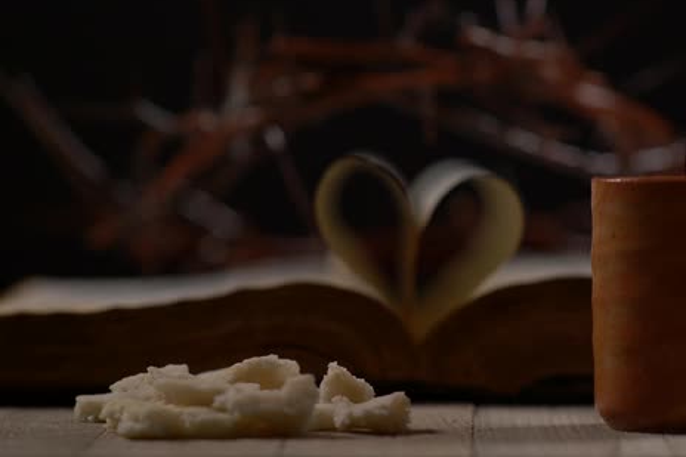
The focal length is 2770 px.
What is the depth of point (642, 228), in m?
1.018
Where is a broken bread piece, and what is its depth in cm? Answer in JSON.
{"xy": [243, 403], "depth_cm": 101.9}
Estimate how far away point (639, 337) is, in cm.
101.9
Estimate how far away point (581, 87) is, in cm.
144.6
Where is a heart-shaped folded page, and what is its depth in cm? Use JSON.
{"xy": [419, 231], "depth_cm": 114.5}
